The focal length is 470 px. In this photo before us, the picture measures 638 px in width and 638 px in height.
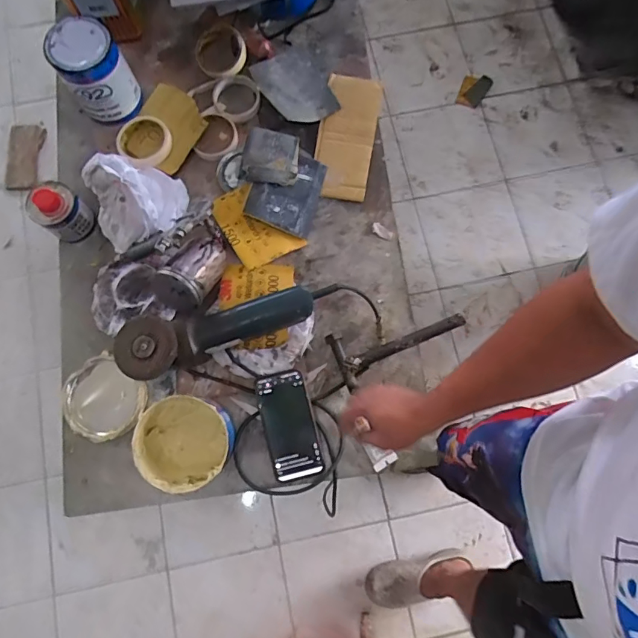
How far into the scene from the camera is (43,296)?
1324 millimetres

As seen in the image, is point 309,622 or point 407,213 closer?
point 309,622

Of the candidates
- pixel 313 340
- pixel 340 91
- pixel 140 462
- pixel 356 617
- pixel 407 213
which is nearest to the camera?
pixel 140 462

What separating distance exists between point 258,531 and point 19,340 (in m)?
0.864

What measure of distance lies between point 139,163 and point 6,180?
945 millimetres

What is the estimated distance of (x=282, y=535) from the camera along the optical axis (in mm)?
1246

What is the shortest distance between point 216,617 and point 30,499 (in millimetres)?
588

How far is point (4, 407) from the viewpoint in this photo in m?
1.305

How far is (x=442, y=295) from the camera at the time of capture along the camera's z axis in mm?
1384

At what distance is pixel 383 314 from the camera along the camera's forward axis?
75.8 cm

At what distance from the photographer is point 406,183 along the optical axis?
147.1 centimetres

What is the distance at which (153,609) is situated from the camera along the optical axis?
47.40 inches

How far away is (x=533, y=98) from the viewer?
1.516 m

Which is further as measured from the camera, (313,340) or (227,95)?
(227,95)

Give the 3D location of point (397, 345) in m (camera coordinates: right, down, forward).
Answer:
(0.120, 0.041, 0.718)

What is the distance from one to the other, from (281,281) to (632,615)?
1.893ft

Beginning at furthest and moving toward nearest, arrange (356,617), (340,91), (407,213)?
1. (407,213)
2. (356,617)
3. (340,91)

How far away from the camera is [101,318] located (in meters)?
0.735

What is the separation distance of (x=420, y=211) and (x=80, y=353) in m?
1.049

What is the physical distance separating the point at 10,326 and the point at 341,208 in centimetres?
109.0

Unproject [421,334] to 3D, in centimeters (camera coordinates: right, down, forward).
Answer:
(15.9, 2.5, 72.3)

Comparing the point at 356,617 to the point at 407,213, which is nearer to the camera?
the point at 356,617

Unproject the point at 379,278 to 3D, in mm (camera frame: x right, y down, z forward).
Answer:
(99, -66, 771)
